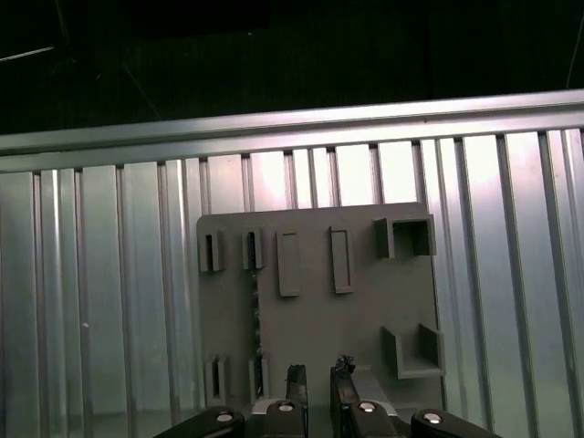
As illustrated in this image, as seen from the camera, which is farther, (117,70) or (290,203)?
(117,70)

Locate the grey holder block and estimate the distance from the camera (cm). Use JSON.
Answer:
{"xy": [310, 329], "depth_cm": 31.9}

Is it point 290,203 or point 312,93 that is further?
point 312,93

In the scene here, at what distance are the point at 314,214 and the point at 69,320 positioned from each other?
0.799 ft

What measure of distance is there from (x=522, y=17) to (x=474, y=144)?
113.0cm

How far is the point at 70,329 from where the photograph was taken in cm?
32.7

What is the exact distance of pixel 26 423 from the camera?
32.3 centimetres

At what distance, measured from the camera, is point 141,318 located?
1.074ft

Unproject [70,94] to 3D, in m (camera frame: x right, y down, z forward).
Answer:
(-0.702, -0.407, 1.132)

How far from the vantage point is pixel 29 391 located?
0.324 metres

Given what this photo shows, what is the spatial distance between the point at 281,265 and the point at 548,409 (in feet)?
0.891

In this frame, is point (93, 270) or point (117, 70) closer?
point (93, 270)

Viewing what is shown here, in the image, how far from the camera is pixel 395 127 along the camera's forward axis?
336 mm

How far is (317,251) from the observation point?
0.322m

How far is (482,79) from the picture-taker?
1114mm

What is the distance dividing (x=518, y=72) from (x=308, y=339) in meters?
1.204

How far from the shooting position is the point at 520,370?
32.2 centimetres

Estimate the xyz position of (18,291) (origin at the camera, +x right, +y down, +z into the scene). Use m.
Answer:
(-0.252, 0.063, 0.328)
